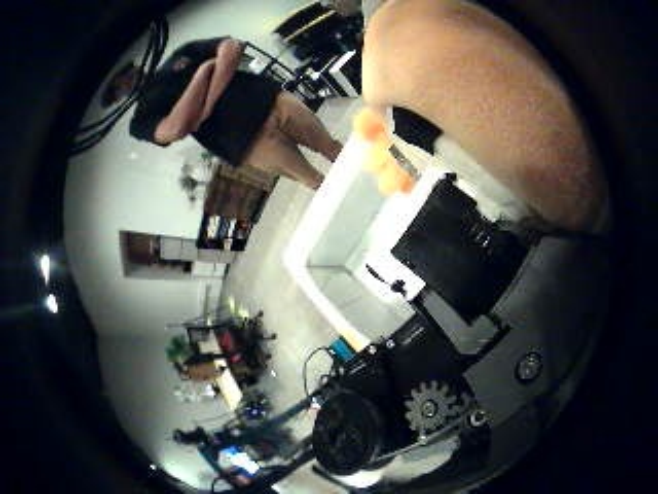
[request] Does the gap between the lens and pixel (x=266, y=243) exceed 1.3 m?
[1] Yes
[2] No
[reply] 1
[request] Depth estimate for pixel (x=280, y=342), please.
[1] 2.55 m
[2] 1.71 m
[reply] 2
[request] I want the one farther from the camera, pixel (x=305, y=272) or pixel (x=243, y=365).
[1] pixel (x=305, y=272)
[2] pixel (x=243, y=365)
[reply] 2
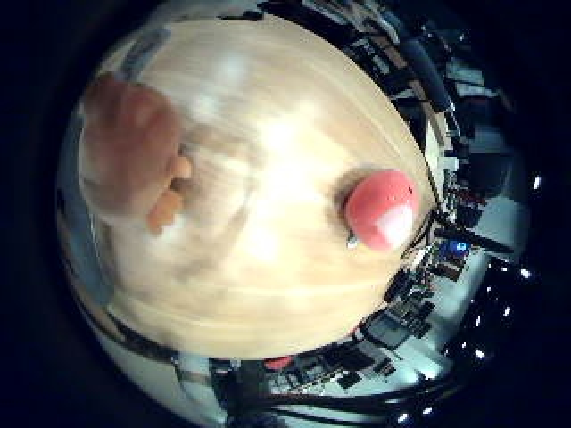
[request] Does the gap between the lens and pixel (x=252, y=132) exceed 0.1 m?
[1] Yes
[2] No
[reply] 1
[request] Depth estimate for pixel (x=236, y=197), please.
[1] 0.08 m
[2] 0.14 m
[reply] 2
[request] I want the one farther from the camera, pixel (x=350, y=97) or pixel (x=232, y=141).
[1] pixel (x=232, y=141)
[2] pixel (x=350, y=97)
[reply] 2
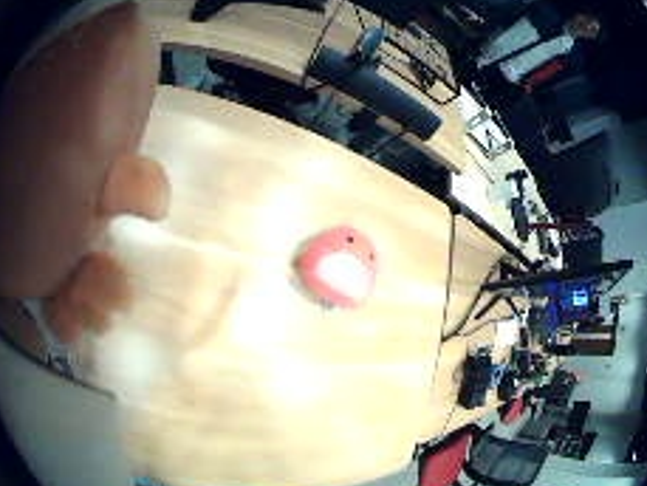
[request] Does the gap between the lens and pixel (x=278, y=408) exceed 0.7 m?
[1] Yes
[2] No
[reply] 2
[request] Depth estimate for pixel (x=264, y=89), please.
[1] 1.59 m
[2] 0.37 m
[3] 3.28 m
[4] 0.77 m
[reply] 4
[request] I want the one farther from the camera, pixel (x=394, y=120) or pixel (x=504, y=320).
[1] pixel (x=504, y=320)
[2] pixel (x=394, y=120)
[reply] 1
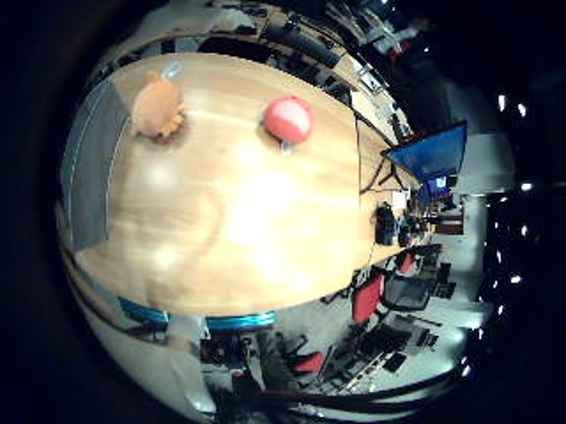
[request] Does the gap between the lens and pixel (x=218, y=218) exceed 0.4 m?
[1] No
[2] Yes
[reply] 1
[request] Depth estimate for pixel (x=198, y=276), please.
[1] 0.21 m
[2] 0.14 m
[3] 0.32 m
[reply] 1
[request] I want the one farther from the camera, pixel (x=292, y=302) or pixel (x=299, y=103).
[1] pixel (x=299, y=103)
[2] pixel (x=292, y=302)
[reply] 2
